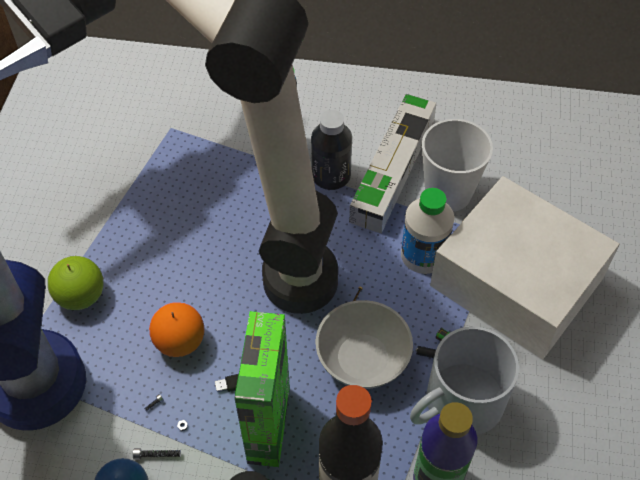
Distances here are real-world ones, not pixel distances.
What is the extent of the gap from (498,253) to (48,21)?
555mm

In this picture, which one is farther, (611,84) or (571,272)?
(611,84)

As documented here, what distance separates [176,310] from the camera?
1020mm

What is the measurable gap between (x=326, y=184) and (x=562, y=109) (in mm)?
361

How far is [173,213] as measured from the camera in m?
1.17

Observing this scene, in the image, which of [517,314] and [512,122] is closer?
[517,314]

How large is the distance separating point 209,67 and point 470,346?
0.44m

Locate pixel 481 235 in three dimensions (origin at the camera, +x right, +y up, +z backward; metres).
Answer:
(0.188, 0.005, -1.052)

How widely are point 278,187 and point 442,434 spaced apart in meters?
0.29

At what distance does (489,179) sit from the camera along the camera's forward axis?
3.931 ft

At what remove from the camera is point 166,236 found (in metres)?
1.15

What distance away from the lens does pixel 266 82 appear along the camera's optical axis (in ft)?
2.54

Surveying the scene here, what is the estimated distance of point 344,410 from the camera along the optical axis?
765mm

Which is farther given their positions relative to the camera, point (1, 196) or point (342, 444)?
point (1, 196)

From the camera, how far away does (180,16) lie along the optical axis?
90.37 inches

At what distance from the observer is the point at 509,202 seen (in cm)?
107.8

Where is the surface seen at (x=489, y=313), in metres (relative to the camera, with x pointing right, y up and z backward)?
(0.198, -0.086, -1.056)
